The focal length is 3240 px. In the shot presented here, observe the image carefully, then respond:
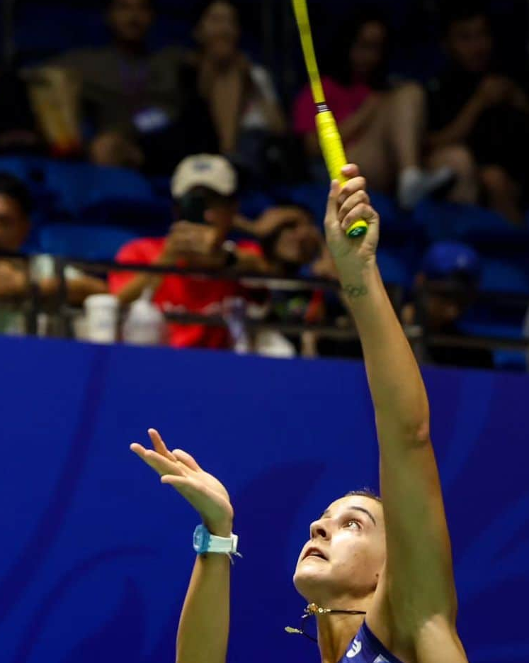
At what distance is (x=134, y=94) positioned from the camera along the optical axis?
11.9 metres

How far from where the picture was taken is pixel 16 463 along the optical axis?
26.4ft

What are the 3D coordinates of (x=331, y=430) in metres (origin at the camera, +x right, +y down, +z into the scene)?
(0.18, 0.27, 8.73)

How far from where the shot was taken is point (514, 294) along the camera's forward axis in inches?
368

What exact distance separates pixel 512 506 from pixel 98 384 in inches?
53.7

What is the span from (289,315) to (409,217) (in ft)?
9.79

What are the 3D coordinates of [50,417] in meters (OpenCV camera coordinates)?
(-0.54, 0.22, 8.13)

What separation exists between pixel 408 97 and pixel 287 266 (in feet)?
8.38

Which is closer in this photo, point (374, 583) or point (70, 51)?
point (374, 583)

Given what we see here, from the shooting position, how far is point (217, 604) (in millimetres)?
5541

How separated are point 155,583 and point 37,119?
135 inches

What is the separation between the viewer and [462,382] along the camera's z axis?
898 cm

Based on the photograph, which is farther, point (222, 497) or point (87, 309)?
point (87, 309)

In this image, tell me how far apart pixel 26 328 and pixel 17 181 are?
1050mm

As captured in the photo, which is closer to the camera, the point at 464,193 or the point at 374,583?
the point at 374,583

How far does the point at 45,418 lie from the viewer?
26.6 ft

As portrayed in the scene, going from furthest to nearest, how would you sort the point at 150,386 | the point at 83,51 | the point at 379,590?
the point at 83,51, the point at 150,386, the point at 379,590

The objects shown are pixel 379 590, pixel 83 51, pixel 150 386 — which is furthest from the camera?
pixel 83 51

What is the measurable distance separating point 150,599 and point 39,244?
2.09 meters

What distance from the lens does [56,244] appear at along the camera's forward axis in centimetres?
997

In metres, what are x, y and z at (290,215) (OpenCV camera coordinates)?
(0.08, -0.36, 10.13)

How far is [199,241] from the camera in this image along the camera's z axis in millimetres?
9119

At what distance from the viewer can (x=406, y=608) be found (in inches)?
200
